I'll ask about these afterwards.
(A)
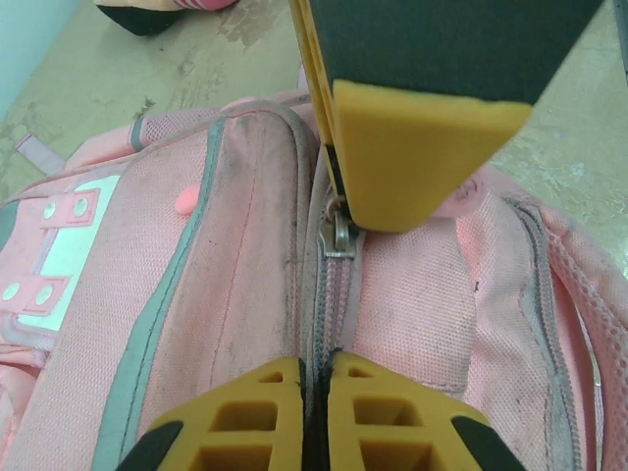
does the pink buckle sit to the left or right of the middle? left
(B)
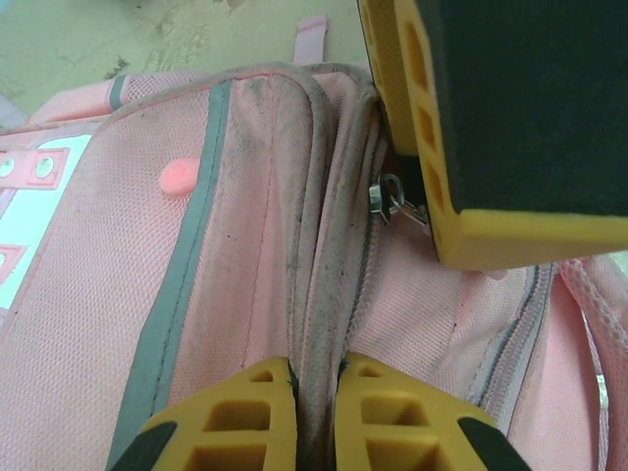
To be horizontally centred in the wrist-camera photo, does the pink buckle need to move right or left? right
